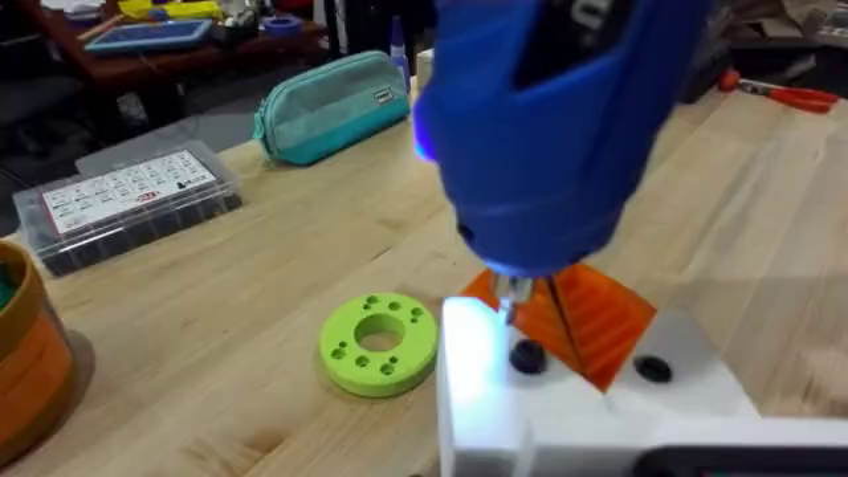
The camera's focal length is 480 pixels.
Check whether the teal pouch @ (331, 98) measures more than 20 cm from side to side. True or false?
false

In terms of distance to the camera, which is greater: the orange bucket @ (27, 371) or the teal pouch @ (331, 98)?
teal pouch

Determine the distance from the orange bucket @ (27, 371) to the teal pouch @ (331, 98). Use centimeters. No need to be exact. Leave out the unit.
44

